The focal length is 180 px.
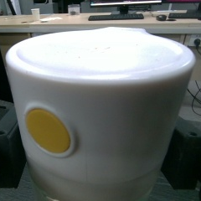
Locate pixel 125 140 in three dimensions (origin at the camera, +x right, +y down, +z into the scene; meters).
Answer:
(0.007, 0.013, 0.059)

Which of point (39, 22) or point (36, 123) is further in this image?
point (39, 22)

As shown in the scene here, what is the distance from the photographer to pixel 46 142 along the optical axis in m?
0.060

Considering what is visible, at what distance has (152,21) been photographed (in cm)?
149.7

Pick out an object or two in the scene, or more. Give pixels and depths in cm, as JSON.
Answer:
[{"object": "white-lidded jar", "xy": [99, 113], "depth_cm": 5.2}]

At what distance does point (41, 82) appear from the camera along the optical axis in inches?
1.93

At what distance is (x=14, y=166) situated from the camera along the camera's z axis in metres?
0.072

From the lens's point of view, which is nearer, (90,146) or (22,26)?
(90,146)

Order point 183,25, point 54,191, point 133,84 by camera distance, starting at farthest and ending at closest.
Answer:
point 183,25 → point 54,191 → point 133,84

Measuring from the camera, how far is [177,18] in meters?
1.557

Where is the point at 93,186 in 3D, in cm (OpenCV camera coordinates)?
(-0.3, 3.1, 6.7)

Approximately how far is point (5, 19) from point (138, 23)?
4.199 feet

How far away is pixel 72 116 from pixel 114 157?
0.82 inches

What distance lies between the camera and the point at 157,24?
1.396 m

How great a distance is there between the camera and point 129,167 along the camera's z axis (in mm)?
66

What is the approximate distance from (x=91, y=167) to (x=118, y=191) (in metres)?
0.016

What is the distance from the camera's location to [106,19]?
155.1 centimetres

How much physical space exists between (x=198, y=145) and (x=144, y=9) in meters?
2.203
